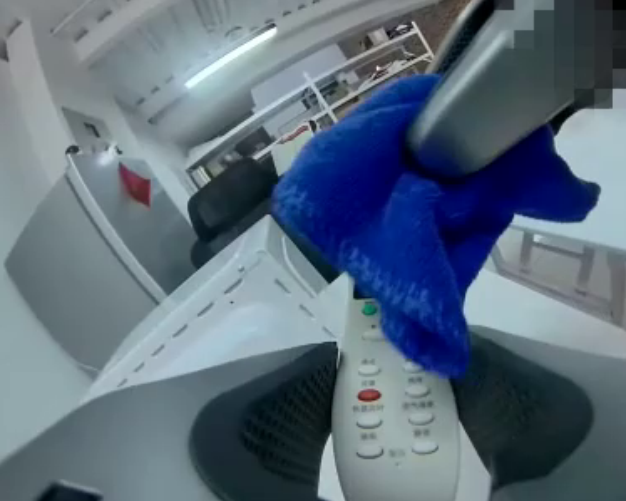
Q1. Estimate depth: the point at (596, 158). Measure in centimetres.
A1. 30.9 centimetres

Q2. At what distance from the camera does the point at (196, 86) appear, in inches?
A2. 119.4 inches

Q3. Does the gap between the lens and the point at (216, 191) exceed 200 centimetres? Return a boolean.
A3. false

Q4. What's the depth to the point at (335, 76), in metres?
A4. 3.037 metres

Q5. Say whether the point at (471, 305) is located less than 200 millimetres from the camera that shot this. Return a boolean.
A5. false

